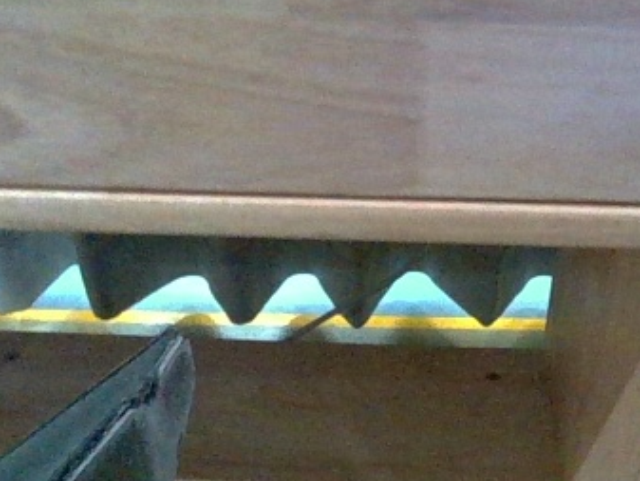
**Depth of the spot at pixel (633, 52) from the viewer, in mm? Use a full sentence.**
The spot at pixel (633, 52) appears at a camera distance of 256 millimetres.

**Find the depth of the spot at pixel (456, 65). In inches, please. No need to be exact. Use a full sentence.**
The depth of the spot at pixel (456, 65) is 11 inches.

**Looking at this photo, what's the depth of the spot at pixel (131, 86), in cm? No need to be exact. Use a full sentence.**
Along the camera's viewing axis, the spot at pixel (131, 86) is 30 centimetres out.

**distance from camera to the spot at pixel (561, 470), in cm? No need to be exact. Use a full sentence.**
The range from the camera to the spot at pixel (561, 470) is 56 centimetres.

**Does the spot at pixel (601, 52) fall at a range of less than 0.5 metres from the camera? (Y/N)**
Y

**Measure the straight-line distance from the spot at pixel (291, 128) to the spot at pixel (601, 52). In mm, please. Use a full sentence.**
Measured in 3D, the distance from the spot at pixel (291, 128) to the spot at pixel (601, 52) is 121 millimetres.

